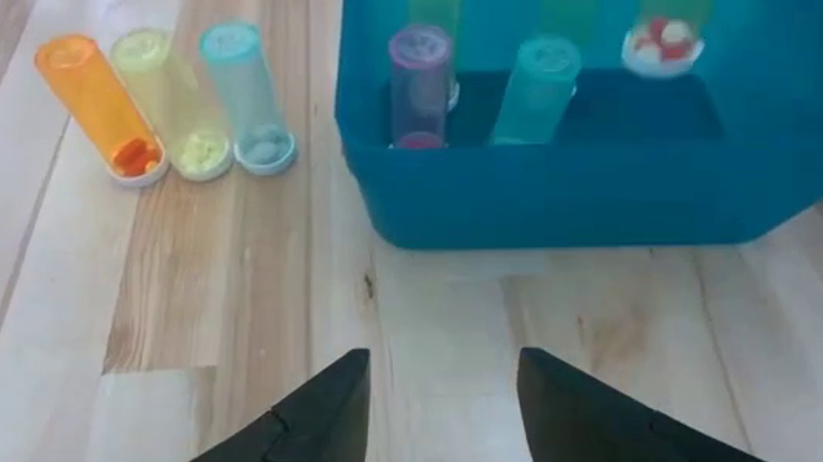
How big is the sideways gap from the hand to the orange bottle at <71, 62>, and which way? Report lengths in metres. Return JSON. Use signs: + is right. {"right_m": -0.129}
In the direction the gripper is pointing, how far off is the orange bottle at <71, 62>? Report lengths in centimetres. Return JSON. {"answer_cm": 10.1}
